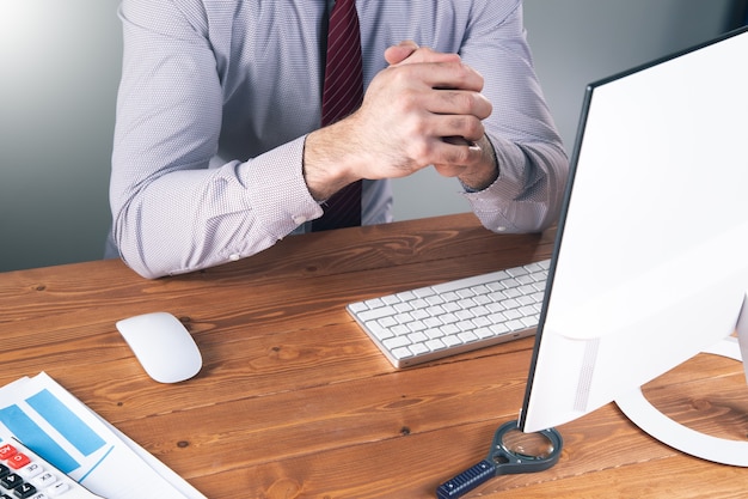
The white keyboard near (454, 315) lies at a distance from the spot at pixel (302, 250) of about 0.8 ft.
The depth at the white computer mouse near (161, 346) is 4.3 ft.
Relative to the camera, the magnifying glass lens near (527, 444) sits at a depth of 4.0 ft.
